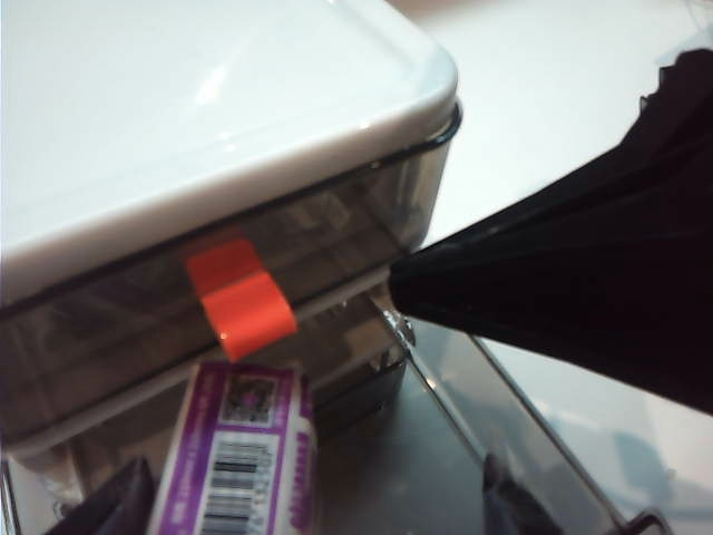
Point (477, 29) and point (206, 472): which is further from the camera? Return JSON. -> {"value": "point (477, 29)"}
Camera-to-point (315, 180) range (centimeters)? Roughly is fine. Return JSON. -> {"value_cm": 11}
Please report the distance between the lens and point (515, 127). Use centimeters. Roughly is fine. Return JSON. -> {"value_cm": 36}
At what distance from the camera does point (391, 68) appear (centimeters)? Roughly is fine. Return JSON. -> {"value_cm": 12}
